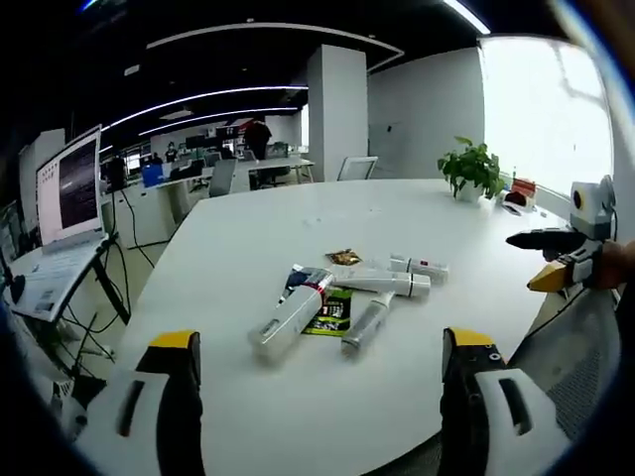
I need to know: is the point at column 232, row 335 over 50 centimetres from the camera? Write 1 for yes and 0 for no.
0
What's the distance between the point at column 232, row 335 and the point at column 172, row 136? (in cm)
675.9 centimetres
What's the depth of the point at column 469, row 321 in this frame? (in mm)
261 millimetres
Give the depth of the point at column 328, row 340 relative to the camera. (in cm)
26.4 centimetres
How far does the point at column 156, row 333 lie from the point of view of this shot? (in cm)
23.7 centimetres
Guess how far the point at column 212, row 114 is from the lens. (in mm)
4709 millimetres
